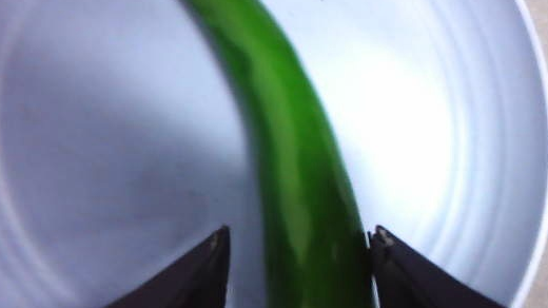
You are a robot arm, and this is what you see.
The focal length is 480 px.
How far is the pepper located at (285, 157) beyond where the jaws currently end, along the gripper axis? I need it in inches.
About 2.5 in
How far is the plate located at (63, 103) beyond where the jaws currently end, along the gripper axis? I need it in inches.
About 3.0 in
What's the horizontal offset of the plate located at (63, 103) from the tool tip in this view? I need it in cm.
9.8 cm to the left
